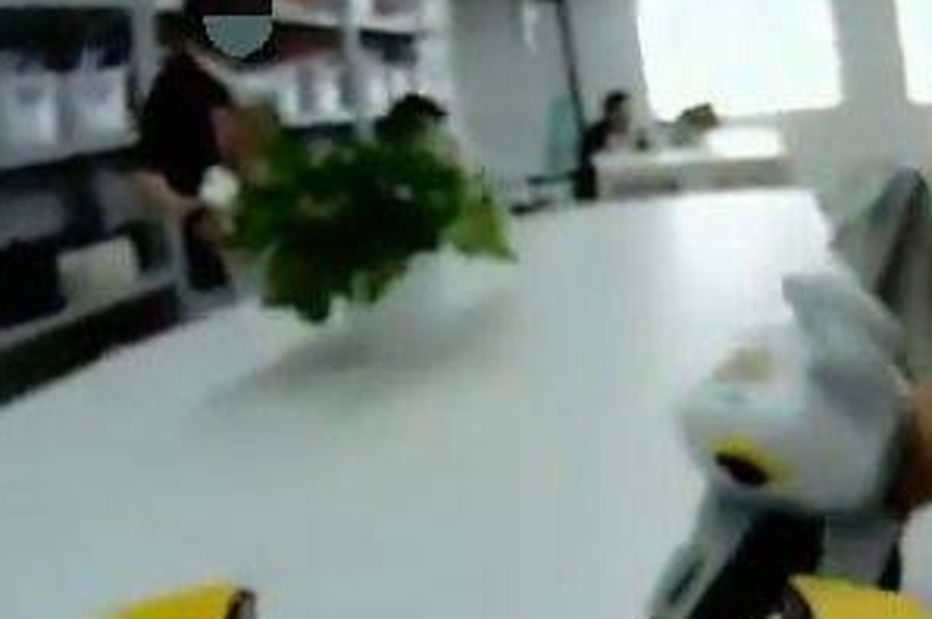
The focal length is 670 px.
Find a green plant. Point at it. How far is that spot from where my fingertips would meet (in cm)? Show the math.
Where the fingertips would meet: pixel (522, 596), depth ≈ 11.6 cm
Green plant: pixel (333, 220), depth ≈ 75.9 cm
Forward = object depth − fingertip depth = 75.9 − 11.6 = 64.3 cm
Right of the fingertips ≈ -20.3 cm
Down from the fingertips ≈ -13.3 cm
Distance = √(forward² + right² + down²) = √(64.3² + (-20.3)² + (-13.3)²) = 68.7 cm
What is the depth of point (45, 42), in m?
2.07
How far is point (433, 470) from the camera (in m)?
0.55
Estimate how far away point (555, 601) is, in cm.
36.2
